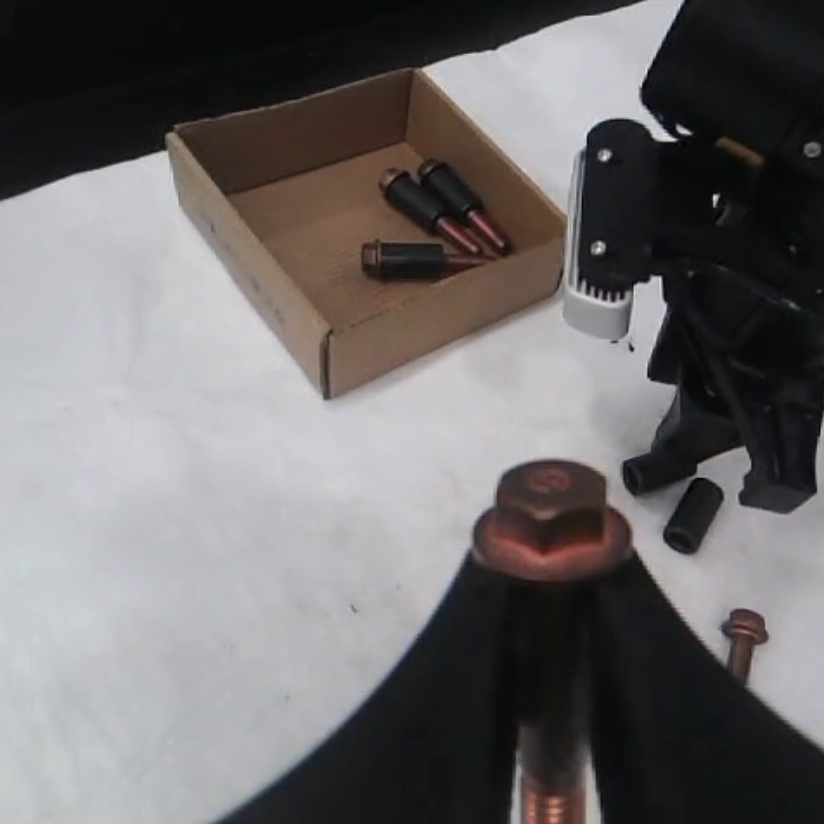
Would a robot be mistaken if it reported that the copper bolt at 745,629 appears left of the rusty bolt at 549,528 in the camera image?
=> yes
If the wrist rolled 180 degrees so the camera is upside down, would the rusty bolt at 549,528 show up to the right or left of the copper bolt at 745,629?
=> right
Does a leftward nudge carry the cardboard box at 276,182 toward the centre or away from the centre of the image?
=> away from the centre
